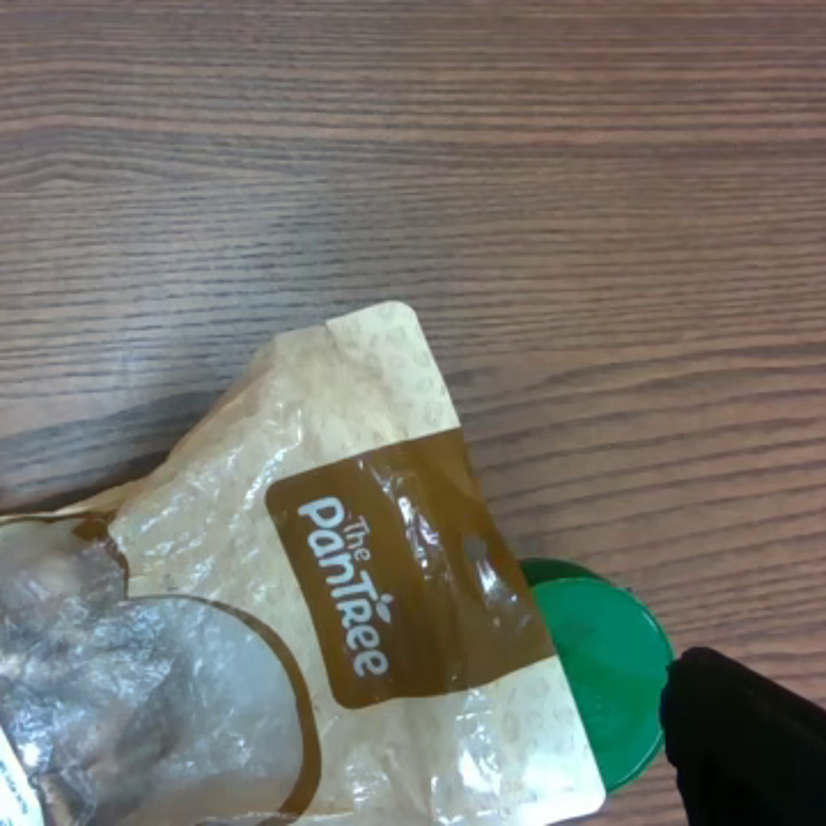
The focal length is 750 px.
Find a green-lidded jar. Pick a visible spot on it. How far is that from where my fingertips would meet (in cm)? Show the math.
Where the fingertips would meet: at (308, 683), depth ≈ 9.5 cm
Green-lidded jar: at (609, 639), depth ≈ 21.0 cm
Forward = object depth − fingertip depth = 21.0 − 9.5 = 11.5 cm
Right of the fingertips ≈ 8.5 cm
Down from the fingertips ≈ 3.0 cm
Total distance = √(forward² + right² + down²) = √(11.5² + 8.5² + 3.0²) = 14.6 cm
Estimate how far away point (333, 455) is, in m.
0.208
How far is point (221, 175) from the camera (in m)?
0.276
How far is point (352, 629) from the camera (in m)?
0.212
